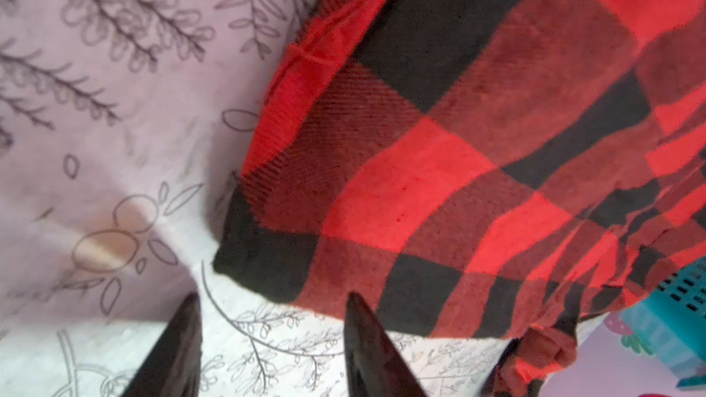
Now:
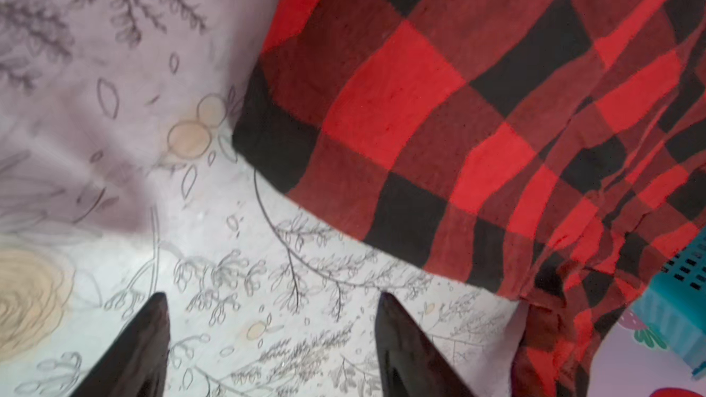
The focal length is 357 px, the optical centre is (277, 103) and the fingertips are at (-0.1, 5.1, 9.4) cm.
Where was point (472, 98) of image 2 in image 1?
[502, 180]
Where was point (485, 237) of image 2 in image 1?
[503, 294]
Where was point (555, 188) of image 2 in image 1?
[579, 230]
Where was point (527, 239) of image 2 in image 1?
[542, 280]
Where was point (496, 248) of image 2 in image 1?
[510, 301]
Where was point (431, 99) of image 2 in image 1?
[453, 184]
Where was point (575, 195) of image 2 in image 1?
[598, 232]
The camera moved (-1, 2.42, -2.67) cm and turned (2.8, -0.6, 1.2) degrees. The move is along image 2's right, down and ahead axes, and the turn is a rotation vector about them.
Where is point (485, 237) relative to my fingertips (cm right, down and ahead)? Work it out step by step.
Match in image 1: (503, 294)
Lens distortion: small
Corrected for the turn = (503, 294) rotated by (-2.8, 0.6, -1.2) degrees = (519, 313)
Disparity in y = 313 - 237 = 76 px
Pixels from centre = 313 - 103 = 210 px
Depth = (focal length · move down - pixels from centre · move ahead) / disparity = (357 · 2.42 - 210 · (-2.67)) / 76 = (863.94 - (-560.7)) / 76 = 1424.64 / 76 = 18.7 cm
Right of the camera ≈ 11.0 cm
Down from the camera ≈ 6.6 cm
Offset = (right, down, depth) - fingertips = (11.0, 6.6, 18.7) - (-0.1, 5.1, 9.4) = (11.1, 1.5, 9.3) cm
Between the fingers? no
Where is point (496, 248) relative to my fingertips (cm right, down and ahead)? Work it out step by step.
Match in image 1: (510, 301)
Lens distortion: small
Corrected for the turn = (510, 301) rotated by (-2.8, 0.6, -1.2) degrees = (527, 321)
Disparity in y = 321 - 248 = 73 px
Pixels from centre = 321 - 103 = 218 px
Depth = (focal length · move down - pixels from centre · move ahead) / disparity = (357 · 2.42 - 218 · (-2.67)) / 73 = (863.94 - (-582.06)) / 73 = 1446 / 73 = 19.8 cm
Right of the camera ≈ 12.1 cm
Down from the camera ≈ 7.6 cm
Offset = (right, down, depth) - fingertips = (12.1, 7.6, 19.8) - (-0.1, 5.1, 9.4) = (12.2, 2.5, 10.4) cm
Between the fingers? no
